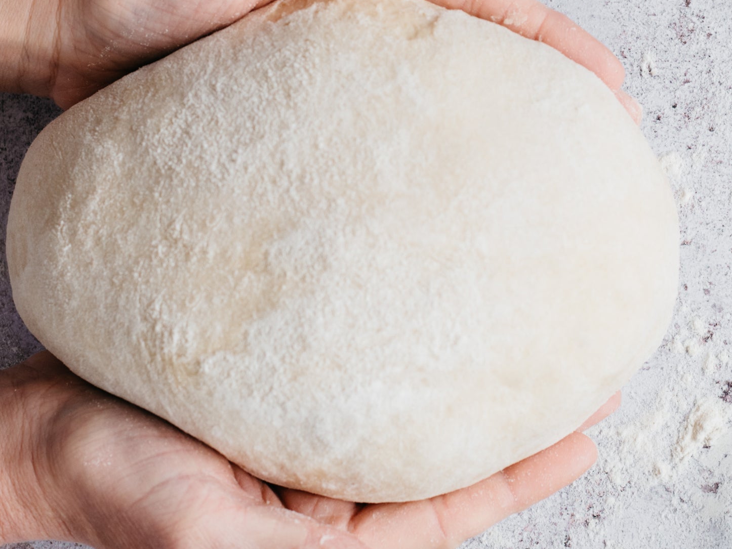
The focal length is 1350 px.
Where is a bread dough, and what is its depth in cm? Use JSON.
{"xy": [351, 245], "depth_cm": 29.9}
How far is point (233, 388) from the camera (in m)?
0.30
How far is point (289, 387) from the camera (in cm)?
30.0
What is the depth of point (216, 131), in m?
0.31
